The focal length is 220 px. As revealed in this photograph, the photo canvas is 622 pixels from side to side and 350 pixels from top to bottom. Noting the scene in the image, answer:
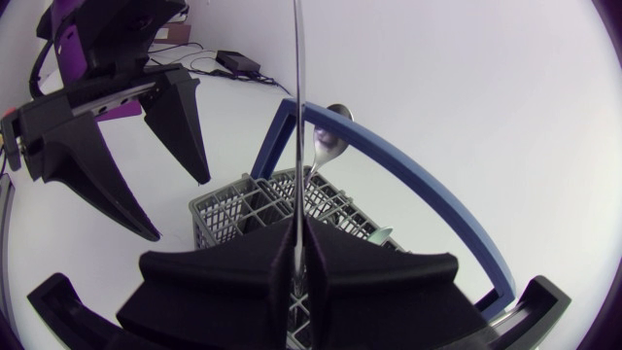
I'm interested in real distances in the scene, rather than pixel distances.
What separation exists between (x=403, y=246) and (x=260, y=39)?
3.284 feet

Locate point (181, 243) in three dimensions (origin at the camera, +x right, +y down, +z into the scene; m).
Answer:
(-0.153, 0.101, 0.238)

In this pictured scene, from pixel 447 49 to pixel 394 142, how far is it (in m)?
0.315

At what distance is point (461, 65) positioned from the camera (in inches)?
16.28

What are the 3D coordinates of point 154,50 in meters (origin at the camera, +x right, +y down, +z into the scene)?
(-0.780, -0.599, 0.856)

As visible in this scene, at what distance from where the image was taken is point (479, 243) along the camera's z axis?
0.084 m

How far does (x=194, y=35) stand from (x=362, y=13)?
1.575m

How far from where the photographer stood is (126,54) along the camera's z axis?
3.55 inches

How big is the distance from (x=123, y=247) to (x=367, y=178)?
0.519 metres

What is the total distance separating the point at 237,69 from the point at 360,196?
70.5cm

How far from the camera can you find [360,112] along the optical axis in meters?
0.659

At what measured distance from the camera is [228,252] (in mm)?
52

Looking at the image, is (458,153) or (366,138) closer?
(366,138)

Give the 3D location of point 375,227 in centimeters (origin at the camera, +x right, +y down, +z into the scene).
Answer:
(7.5, 6.4, 21.0)

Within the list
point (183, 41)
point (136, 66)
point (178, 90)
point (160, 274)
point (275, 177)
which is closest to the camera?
point (160, 274)

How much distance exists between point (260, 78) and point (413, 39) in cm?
61.6

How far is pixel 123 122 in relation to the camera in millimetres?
366

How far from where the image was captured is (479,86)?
39.2cm

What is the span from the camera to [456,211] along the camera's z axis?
0.093 m

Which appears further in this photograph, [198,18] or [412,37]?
[198,18]

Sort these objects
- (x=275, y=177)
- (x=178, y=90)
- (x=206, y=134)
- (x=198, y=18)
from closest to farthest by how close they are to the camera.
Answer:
(x=178, y=90) < (x=275, y=177) < (x=206, y=134) < (x=198, y=18)

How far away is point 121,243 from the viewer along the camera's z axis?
19.4 cm

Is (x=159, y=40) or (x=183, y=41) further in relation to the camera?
(x=183, y=41)
